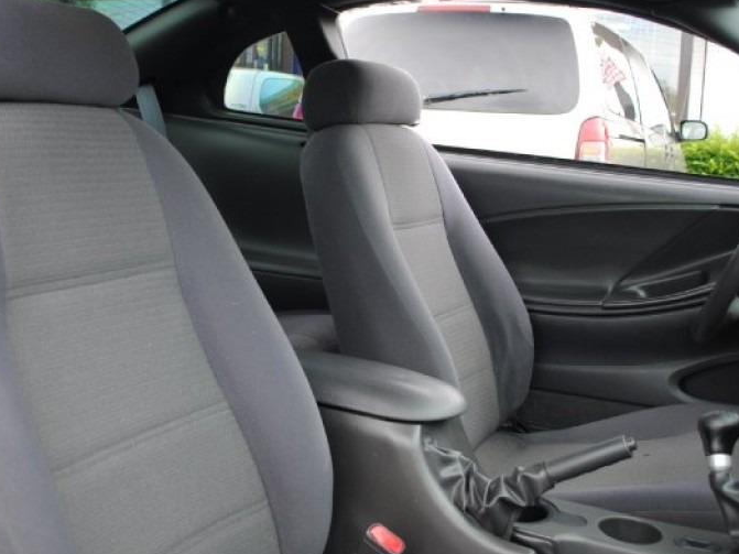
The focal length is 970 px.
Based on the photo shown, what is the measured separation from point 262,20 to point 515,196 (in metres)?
0.97

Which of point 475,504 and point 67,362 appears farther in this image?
point 475,504

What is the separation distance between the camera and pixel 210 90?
3.26 metres

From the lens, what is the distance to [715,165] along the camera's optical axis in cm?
354

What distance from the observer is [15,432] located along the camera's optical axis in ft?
3.53

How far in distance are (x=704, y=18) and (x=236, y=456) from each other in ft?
5.15

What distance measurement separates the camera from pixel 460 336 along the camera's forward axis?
2312mm

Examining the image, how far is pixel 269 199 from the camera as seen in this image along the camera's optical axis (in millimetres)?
3194

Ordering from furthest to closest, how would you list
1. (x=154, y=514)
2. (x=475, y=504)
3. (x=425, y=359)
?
(x=425, y=359) → (x=475, y=504) → (x=154, y=514)

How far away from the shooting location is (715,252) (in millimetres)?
2657

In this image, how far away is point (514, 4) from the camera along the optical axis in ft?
9.41

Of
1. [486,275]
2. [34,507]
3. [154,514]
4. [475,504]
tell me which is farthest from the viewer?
[486,275]

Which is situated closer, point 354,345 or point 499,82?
point 354,345

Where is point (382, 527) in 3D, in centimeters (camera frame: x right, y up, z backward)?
(2, -41, -162)

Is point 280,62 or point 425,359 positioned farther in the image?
point 280,62

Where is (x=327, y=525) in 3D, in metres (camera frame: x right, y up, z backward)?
(-0.07, -0.40, -1.56)

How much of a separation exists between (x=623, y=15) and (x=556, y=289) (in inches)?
30.7

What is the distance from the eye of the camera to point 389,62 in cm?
312

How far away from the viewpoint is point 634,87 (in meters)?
3.15

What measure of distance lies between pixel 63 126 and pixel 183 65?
193cm

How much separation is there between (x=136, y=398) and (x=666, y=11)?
1732 mm

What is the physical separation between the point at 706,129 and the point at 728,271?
79 cm

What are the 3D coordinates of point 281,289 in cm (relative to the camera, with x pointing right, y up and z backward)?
(-29, -4, -318)
